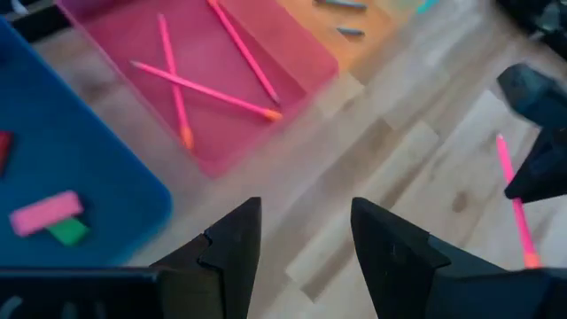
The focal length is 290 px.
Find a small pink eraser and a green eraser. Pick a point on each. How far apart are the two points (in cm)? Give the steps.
Small pink eraser: pixel (34, 217), depth ~ 24.2 cm
Green eraser: pixel (69, 230), depth ~ 25.3 cm
Offset in the image plane ~ 2.6 cm
Depth offset = 25.3 - 24.2 = 1.1 cm
Total distance = sqrt(offset in the image plane**2 + depth offset**2) = sqrt(2.6**2 + 1.1**2) = 2.8 cm
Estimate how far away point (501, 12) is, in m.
0.523
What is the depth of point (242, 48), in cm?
36.1
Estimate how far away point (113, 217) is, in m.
0.271
